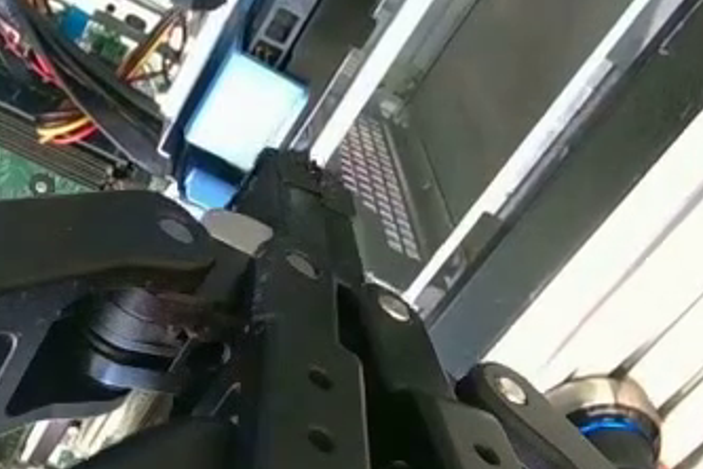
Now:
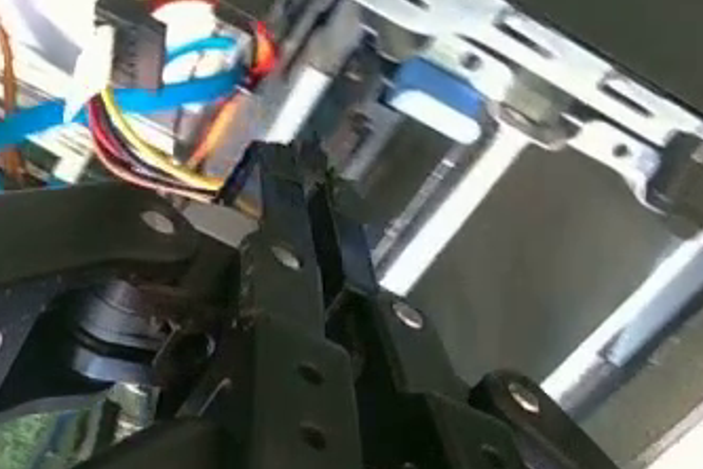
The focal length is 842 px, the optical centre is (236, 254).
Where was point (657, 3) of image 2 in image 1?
out of view
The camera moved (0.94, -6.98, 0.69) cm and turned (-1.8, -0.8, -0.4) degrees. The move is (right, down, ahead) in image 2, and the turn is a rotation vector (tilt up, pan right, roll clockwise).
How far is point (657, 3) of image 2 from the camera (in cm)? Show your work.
In image 1: out of view, so can't triangulate
Estimated depth ≈ 13.1 cm
